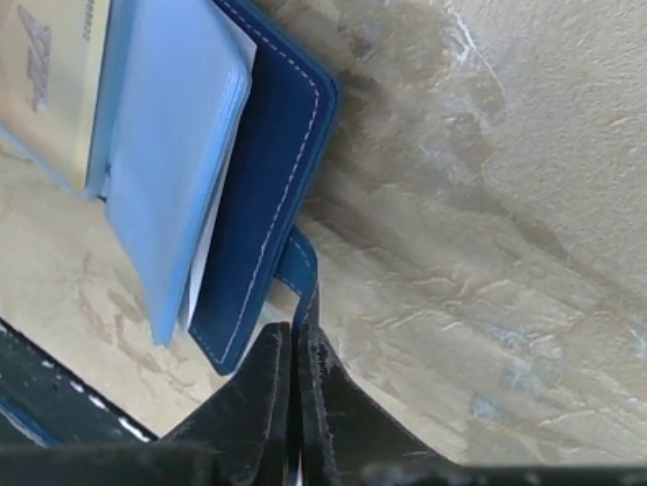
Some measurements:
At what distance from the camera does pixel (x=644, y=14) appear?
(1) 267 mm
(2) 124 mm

2

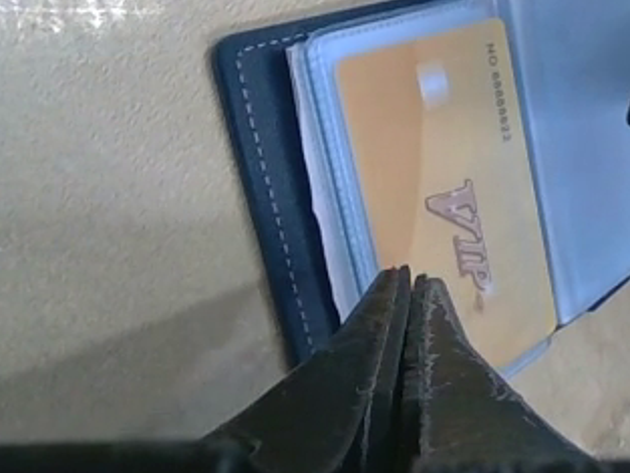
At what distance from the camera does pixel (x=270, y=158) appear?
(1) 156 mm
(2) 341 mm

1

